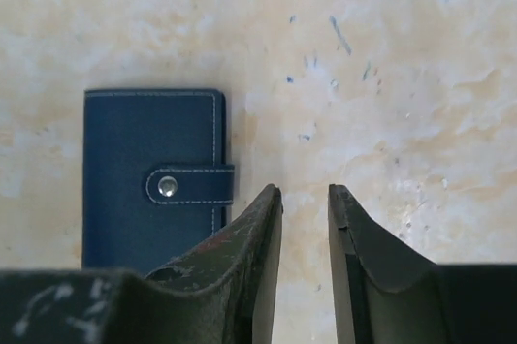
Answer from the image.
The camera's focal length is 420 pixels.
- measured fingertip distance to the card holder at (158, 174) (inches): 4.0
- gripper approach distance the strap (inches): 1.5
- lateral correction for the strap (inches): 2.6 to the left
